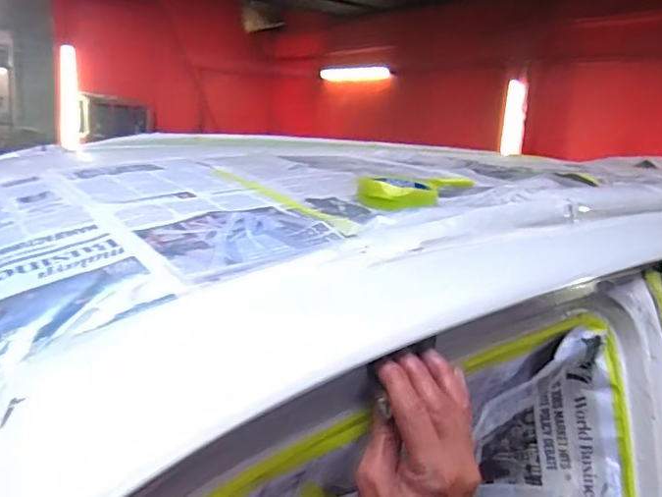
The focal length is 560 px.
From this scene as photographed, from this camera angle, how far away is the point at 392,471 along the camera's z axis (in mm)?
355

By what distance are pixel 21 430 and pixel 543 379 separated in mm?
421

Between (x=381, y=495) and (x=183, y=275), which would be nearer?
(x=381, y=495)

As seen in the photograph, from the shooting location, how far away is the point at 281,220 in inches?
21.56

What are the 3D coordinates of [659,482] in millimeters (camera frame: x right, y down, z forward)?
(335, 239, 555)

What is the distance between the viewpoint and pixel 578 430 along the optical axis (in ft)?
1.926

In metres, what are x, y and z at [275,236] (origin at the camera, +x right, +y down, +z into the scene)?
(-0.051, -0.011, 0.520)

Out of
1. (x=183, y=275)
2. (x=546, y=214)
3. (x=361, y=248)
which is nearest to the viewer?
(x=183, y=275)

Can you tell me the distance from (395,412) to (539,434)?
1.077 ft

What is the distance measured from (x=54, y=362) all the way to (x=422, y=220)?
1.074 feet

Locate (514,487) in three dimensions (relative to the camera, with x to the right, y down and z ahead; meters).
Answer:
(0.204, 0.266, 0.614)

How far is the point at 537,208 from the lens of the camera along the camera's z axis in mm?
610

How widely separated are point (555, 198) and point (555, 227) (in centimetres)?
3.9

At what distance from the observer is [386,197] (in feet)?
2.000

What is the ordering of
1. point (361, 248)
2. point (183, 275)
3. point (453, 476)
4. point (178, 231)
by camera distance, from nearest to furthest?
point (453, 476), point (183, 275), point (361, 248), point (178, 231)

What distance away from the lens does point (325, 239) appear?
1.680ft

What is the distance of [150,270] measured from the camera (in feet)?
1.431

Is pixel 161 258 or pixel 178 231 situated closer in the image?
pixel 161 258

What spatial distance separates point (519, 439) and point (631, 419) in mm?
117

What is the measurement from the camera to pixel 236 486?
33.6cm

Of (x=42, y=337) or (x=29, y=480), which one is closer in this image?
(x=29, y=480)

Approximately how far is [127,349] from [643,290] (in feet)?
1.752

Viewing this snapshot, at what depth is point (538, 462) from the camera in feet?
1.981
